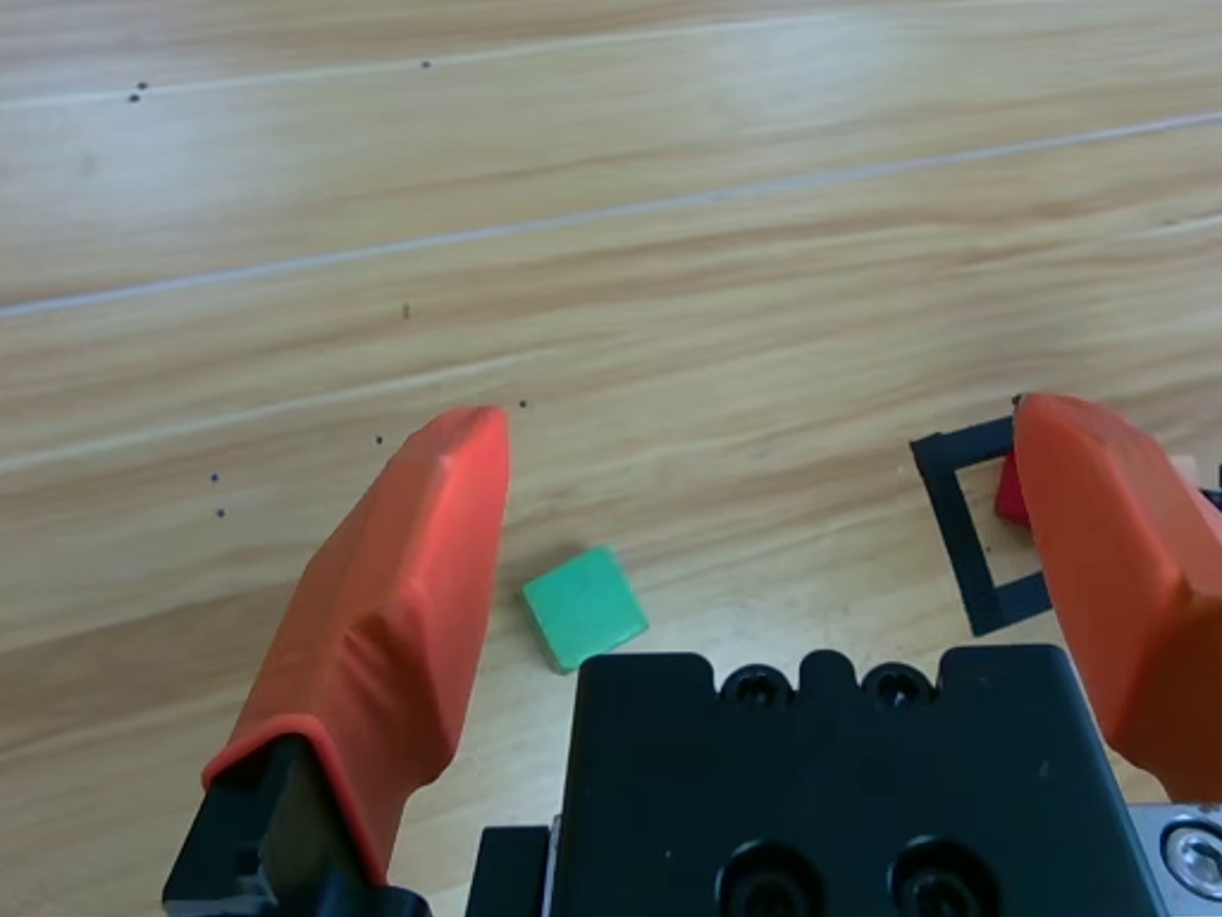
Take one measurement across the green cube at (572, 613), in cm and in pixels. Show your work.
Real size ≈ 4.3 cm
Endpoints: (538, 631), (630, 586)
Size in the image = √((630 - 538)² + (631 - 586)²) = 102 px
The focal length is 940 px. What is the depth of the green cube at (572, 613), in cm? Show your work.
Depth = focal length · real size / size in the image = 940 · 4.3 / 102 = 39.6 cm
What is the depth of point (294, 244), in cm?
44.1
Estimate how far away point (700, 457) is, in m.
0.461
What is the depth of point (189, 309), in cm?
42.2
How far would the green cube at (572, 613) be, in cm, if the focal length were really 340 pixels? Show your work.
Depth = focal length · real size / size in the image = 340 · 4.3 / 102 = 14.3 cm
